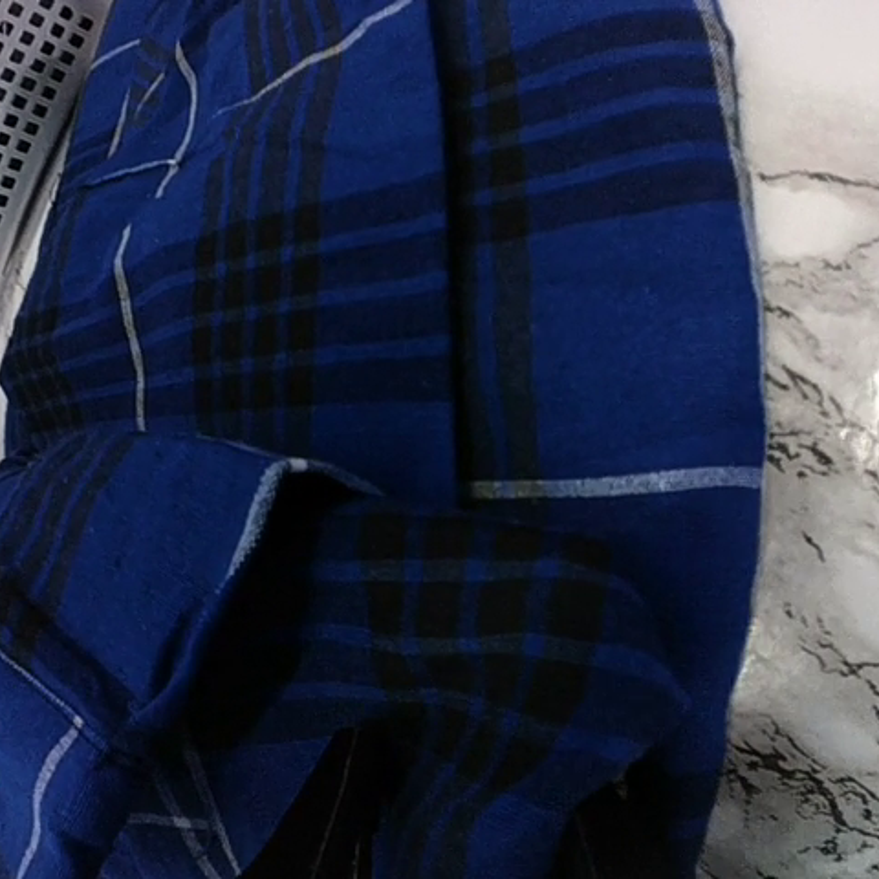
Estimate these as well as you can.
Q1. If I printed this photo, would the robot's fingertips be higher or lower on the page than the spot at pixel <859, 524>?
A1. Lower

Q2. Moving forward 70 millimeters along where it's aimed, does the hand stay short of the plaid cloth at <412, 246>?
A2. No

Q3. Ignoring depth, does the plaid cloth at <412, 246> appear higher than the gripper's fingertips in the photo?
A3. Yes

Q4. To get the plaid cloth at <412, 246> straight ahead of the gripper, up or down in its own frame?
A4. Up

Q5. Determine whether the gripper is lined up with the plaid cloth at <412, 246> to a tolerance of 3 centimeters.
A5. No

